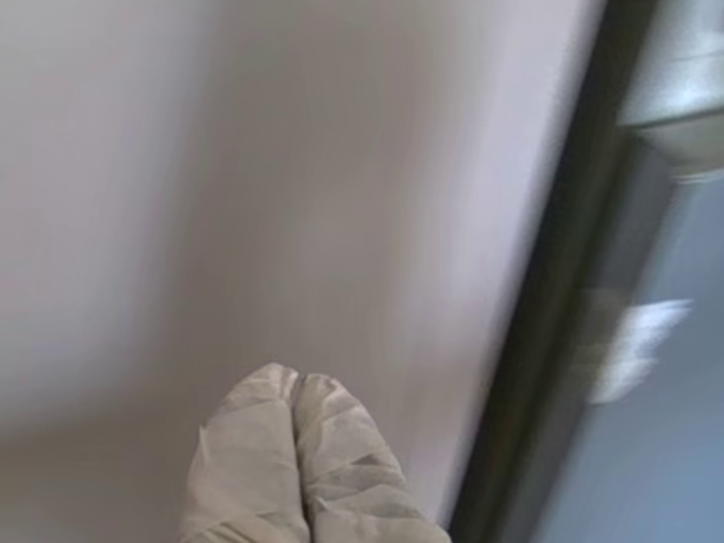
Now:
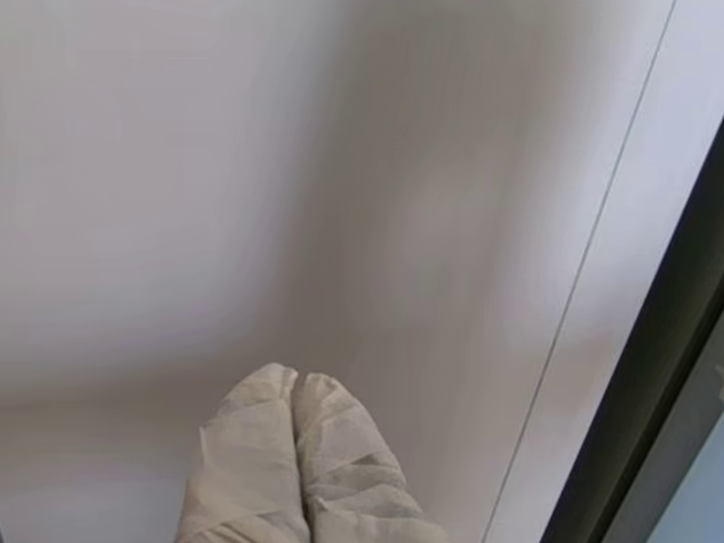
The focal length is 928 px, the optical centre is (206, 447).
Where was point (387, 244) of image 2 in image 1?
[233, 285]
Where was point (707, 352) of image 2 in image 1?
[567, 353]
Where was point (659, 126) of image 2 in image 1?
[490, 139]
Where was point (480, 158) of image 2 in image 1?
[316, 189]
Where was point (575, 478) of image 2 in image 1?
[459, 482]
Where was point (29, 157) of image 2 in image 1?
out of view
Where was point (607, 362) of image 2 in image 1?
[473, 370]
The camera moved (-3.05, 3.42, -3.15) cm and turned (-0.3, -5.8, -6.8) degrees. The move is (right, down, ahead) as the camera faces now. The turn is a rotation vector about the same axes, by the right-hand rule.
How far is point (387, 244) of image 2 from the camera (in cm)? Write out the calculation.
Same point in image 1: (233, 285)
Lens distortion: small
With the camera's turn undone = (233, 285) rotated by (0.3, 5.8, 6.8) degrees = (347, 288)
Parallax in y = 288 − 244 = 44 px
Pixels from centre = 288 − 447 = -159 px
Depth = (focal length × move down − pixels from centre × move ahead) ÷ parallax = (928 × 3.42 − (-159) × (-3.15)) ÷ 44 = (3173.76 − 500.85) ÷ 44 = 2672.91 ÷ 44 = 60.7 cm
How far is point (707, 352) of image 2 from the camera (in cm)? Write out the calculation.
Same point in image 1: (567, 353)
Lens distortion: small
With the camera's turn undone = (567, 353) rotated by (0.3, 5.8, 6.8) degrees = (689, 395)
Parallax in y = 395 − 352 = 43 px
Pixels from centre = 395 − 447 = -52 px
Depth = (focal length × move down − pixels from centre × move ahead) ÷ parallax = (928 × 3.42 − (-52) × (-3.15)) ÷ 43 = (3173.76 − 163.8) ÷ 43 = 3009.96 ÷ 43 = 70.0 cm
